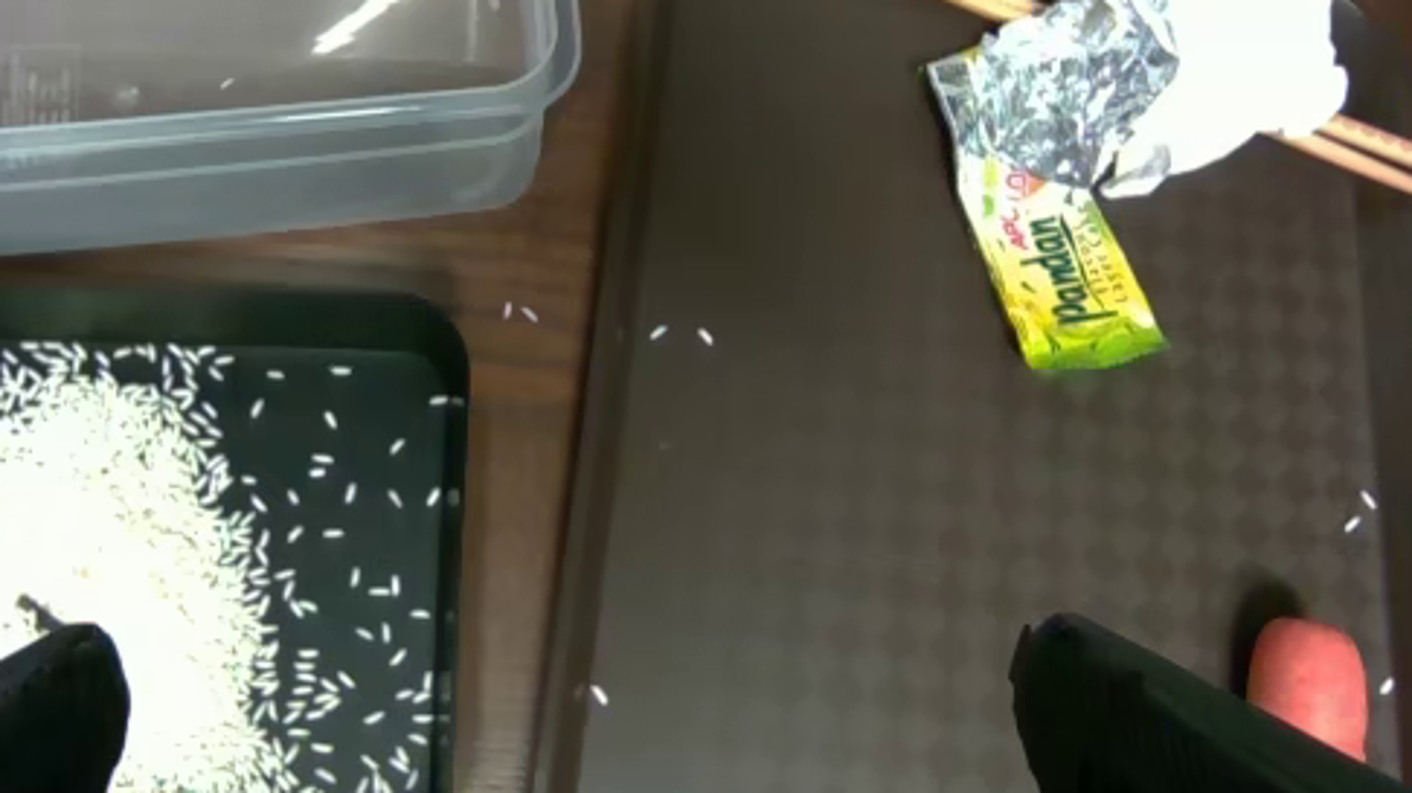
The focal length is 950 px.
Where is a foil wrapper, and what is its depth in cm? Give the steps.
Position in the image: (1047, 91)
Endpoints: (1032, 19), (1108, 166)
Size in pixels = √((1108 - 1032)² + (166 - 19)²) = 165 px
Real size ≈ 5.9 cm
Distance from the camera = focal length × real size / size in pixels = 950 × 5.9 / 165 = 34.0 cm
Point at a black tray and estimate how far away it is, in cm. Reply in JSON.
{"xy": [861, 495], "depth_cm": 32.5}
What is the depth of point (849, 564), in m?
0.319
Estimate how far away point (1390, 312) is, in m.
0.353
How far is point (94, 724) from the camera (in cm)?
8.9
